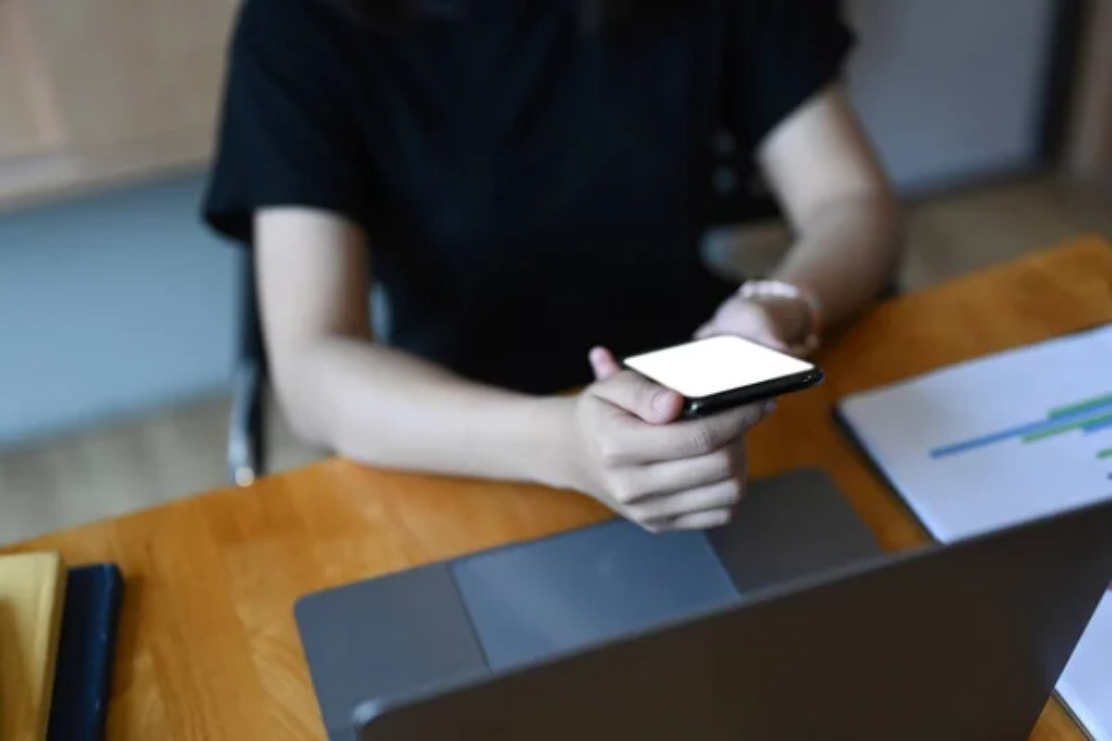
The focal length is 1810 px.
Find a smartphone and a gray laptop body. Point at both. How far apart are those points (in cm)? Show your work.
Smartphone: at (725, 373), depth ~ 99.1 cm
Gray laptop body: at (562, 593), depth ~ 104.2 cm
Offset in the image plane ~ 15.5 cm
Depth offset = 104.2 - 99.1 = 5.1 cm
Total distance = sqrt(offset in the image plane**2 + depth offset**2) = sqrt(15.5**2 + 5.1**2) = 16.3 cm
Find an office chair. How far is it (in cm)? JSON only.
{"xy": [251, 349], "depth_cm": 149.8}
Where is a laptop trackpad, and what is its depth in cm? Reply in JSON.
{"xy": [586, 588], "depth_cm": 104.5}
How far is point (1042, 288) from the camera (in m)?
1.271
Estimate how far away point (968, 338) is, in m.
1.230
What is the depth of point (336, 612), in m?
1.042
